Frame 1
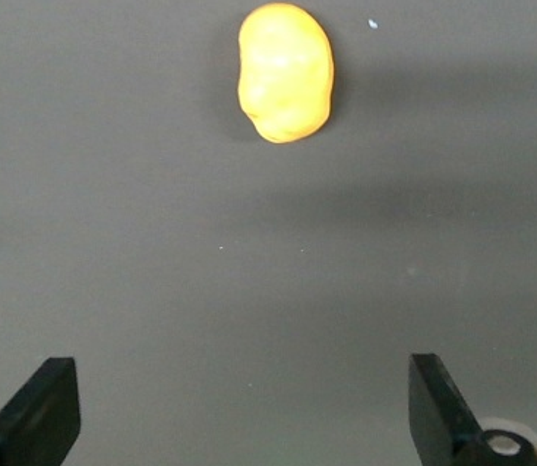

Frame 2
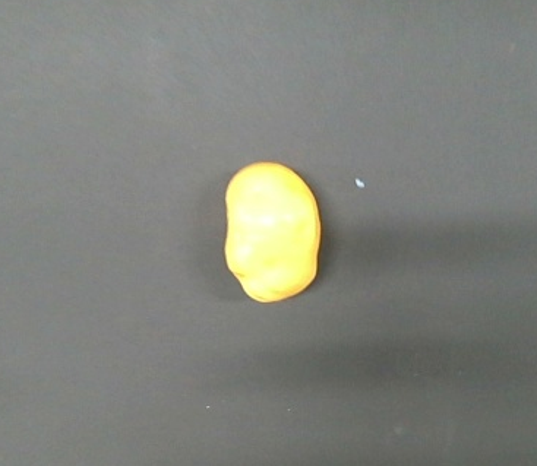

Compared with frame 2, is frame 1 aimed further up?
no
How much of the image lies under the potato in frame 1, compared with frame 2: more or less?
more
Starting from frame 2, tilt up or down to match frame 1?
down
